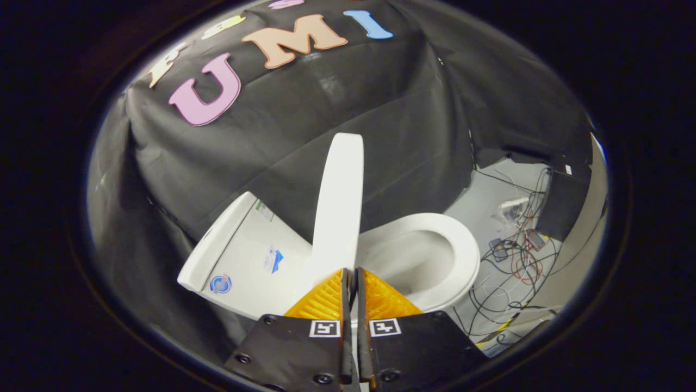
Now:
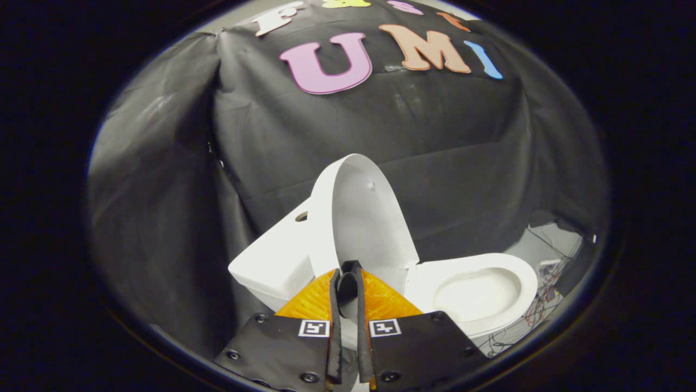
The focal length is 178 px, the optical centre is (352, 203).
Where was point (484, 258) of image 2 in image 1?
[410, 220]
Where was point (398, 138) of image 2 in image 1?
[283, 134]
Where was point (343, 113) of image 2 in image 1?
[231, 131]
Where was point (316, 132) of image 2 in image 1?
[216, 156]
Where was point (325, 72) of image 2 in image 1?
[204, 102]
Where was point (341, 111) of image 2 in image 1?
[229, 131]
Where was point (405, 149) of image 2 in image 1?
[294, 142]
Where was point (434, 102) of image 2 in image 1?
[309, 87]
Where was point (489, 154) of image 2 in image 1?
[393, 114]
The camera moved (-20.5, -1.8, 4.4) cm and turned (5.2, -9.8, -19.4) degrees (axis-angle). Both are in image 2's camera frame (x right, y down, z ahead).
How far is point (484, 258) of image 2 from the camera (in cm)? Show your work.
Same point in image 1: (410, 220)
Lens distortion: too large to triangulate
Estimated depth ≈ 40.5 cm
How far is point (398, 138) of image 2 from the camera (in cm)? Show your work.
Same point in image 1: (283, 134)
Lens distortion: too large to triangulate
Estimated depth ≈ 55.7 cm
